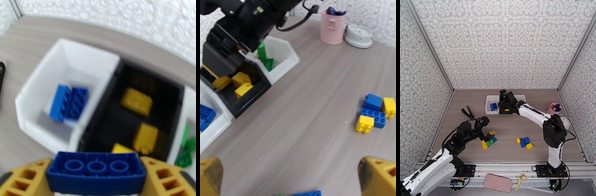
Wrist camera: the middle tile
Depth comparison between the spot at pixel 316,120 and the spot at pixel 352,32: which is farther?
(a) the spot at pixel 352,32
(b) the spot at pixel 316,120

a

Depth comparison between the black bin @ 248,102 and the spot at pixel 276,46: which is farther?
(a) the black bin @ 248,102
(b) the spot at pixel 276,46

b

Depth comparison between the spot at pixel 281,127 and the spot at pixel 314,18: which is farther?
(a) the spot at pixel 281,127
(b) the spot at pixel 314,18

b

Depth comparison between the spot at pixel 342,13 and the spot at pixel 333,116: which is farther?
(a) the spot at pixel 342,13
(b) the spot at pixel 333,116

a

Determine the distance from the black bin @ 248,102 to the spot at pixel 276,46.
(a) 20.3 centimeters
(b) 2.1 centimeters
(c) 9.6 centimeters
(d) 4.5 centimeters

a

